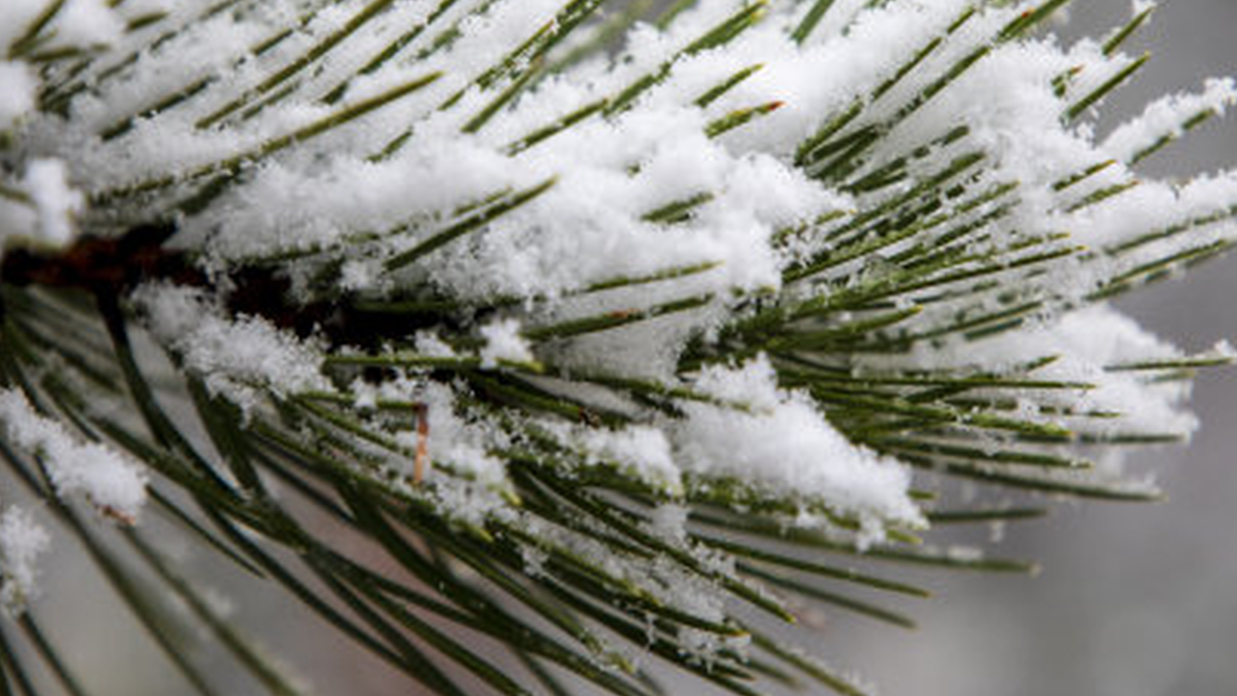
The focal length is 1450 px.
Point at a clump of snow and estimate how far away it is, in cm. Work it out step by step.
Pixel: (786, 448)
Opposite edges: (687, 404), (921, 518)
Apparent span = √((921 - 687)² + (518 - 404)²) = 260 px
True span ≈ 2.6 cm
Distance from the camera = focal length · true span / apparent span = 1450 · 2.6 / 260 = 14.5 cm
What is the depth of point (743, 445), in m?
0.15
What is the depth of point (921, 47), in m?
0.15
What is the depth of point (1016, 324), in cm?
16.5
